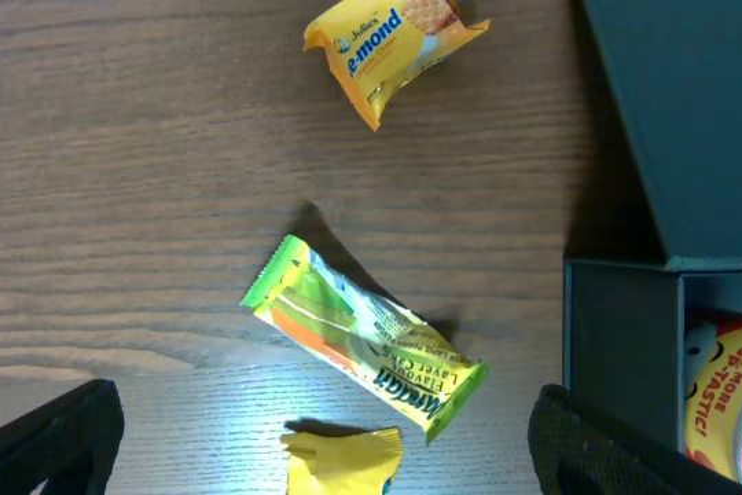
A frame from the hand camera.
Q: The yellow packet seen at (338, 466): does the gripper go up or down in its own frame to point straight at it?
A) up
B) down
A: B)
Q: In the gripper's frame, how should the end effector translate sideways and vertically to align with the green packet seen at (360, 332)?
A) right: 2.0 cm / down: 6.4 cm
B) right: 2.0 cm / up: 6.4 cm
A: A)
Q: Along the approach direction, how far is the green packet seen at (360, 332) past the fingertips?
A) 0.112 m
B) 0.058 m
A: A)
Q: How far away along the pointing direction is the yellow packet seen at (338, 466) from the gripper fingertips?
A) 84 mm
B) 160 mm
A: A)
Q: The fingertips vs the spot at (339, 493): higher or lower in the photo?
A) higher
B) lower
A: A)
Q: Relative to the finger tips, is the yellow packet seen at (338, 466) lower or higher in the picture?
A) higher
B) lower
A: B)
